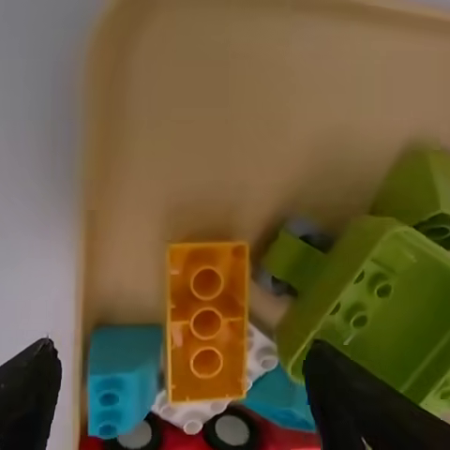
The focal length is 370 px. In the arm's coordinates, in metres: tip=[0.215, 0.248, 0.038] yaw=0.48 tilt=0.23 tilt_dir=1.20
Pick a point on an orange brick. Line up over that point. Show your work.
Orange brick: pixel (206, 281)
Spot straight below the gripper: (153, 261)
Error right in the image ≈ 0.020 m
Error up in the image ≈ -0.003 m
Image right, in the arm's axes = (cos(yaw), sin(yaw)) = (cos(0.48), sin(0.48)) = (0.887, 0.462)
Image up, in the arm's axes = (-sin(yaw), cos(yaw)) = (-0.462, 0.887)
Move = error right * image right + error up * image up = 0.020 * (0.887, 0.462) + (-0.003) * (-0.462, 0.887) = (0.019, 0.007) m
New position = tip + move = (0.215, 0.248) + (0.019, 0.007) = (0.234, 0.255) m
Length of the move = sqrt(0.019^2 + 0.007^2) = 0.02025 m
Lined up before the move (within 0.02 m)? 0.02025 >= 0.02, so no
